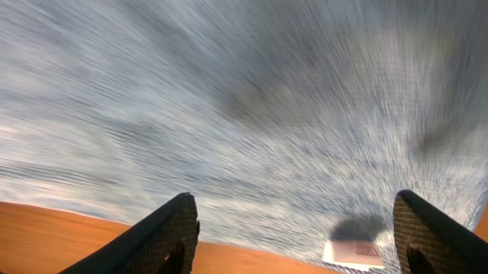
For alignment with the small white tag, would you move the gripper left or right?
right
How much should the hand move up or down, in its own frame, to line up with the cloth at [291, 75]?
up by 3.7 cm
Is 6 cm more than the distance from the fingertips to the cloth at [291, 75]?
yes
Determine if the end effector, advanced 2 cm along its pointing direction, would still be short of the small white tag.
yes
